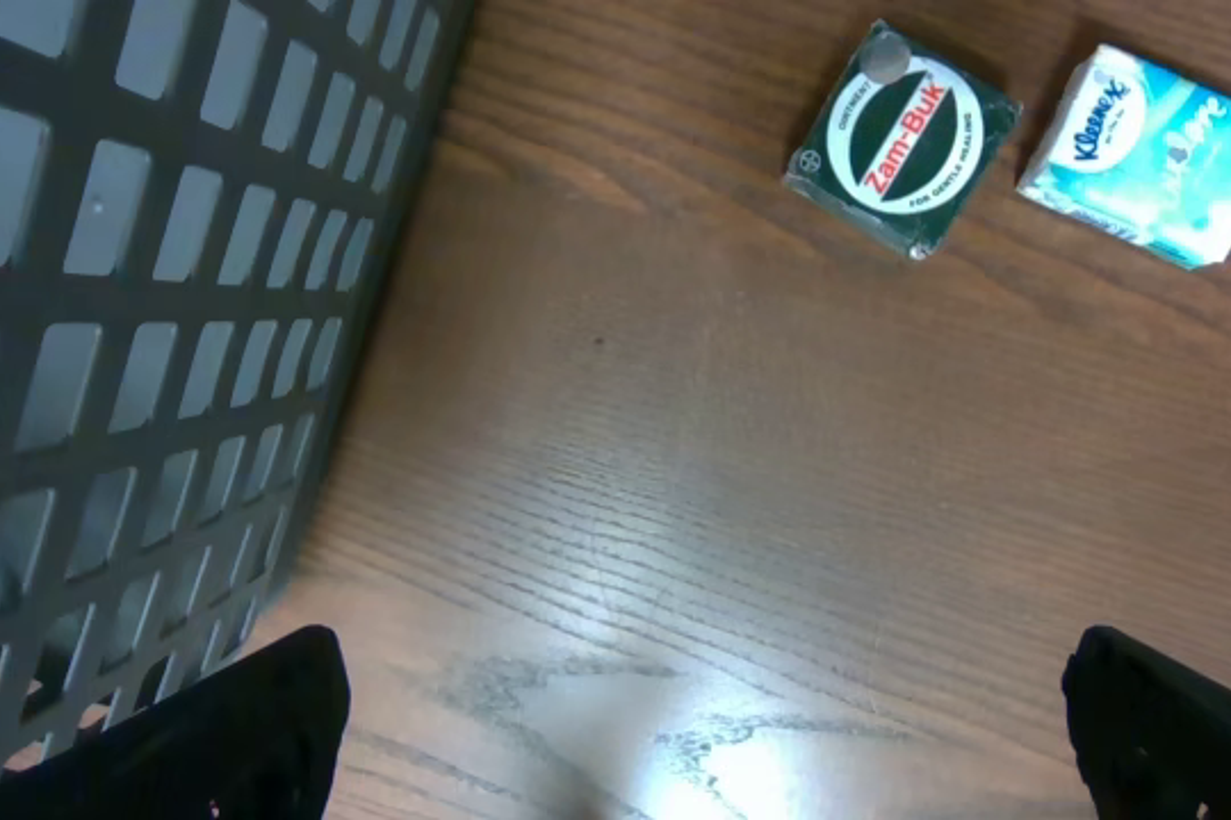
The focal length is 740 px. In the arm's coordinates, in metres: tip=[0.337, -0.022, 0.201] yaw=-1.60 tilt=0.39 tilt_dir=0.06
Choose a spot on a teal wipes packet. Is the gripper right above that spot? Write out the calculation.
Teal wipes packet: pixel (1156, 158)
Spot straight below the gripper: (714, 462)
Gap right in the image ≈ 0.155 m
Gap up in the image ≈ 0.115 m
Image right, in the arm's axes = (cos(yaw), sin(yaw)) = (cos(-1.60), sin(-1.60)) = (-0.029, -1.000)
Image up, in the arm's axes = (-sin(yaw), cos(yaw)) = (1.000, -0.029)
Move = gap right × image right + gap up × image up = 0.155 × (-0.029, -1.000) + 0.115 × (1.000, -0.029) = (0.111, -0.158) m
Goal = tip + move = (0.337, -0.022) + (0.111, -0.158) = (0.448, -0.180) m
Length of the move = √(0.111² + (-0.158)²) = 0.193 m
Lined up (within 0.02 m)? 0.193 ≥ 0.02, so no
